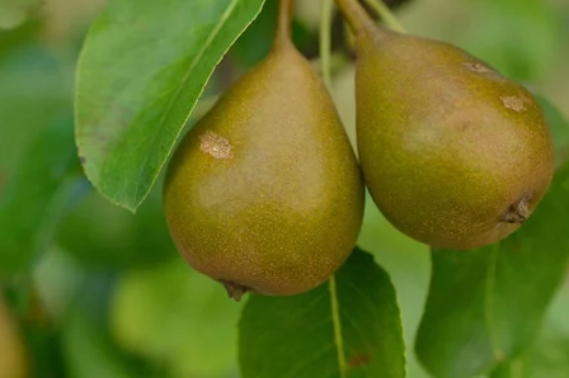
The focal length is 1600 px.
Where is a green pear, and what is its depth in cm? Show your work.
Location: (266, 184)
Opposite edges: (250, 291), (288, 39)
Apparent span = sqrt((288 - 250)^2 + (291 - 39)^2) = 255 px
Physical span ≈ 6.3 cm
Depth = focal length * physical span / apparent span = 1600 * 6.3 / 255 = 39.5 cm
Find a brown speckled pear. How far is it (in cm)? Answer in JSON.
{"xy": [440, 131], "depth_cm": 38.7}
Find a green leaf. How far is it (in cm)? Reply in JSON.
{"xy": [170, 43], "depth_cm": 42.3}
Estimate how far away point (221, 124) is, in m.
0.402
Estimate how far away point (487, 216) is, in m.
0.391
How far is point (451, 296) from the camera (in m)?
0.467
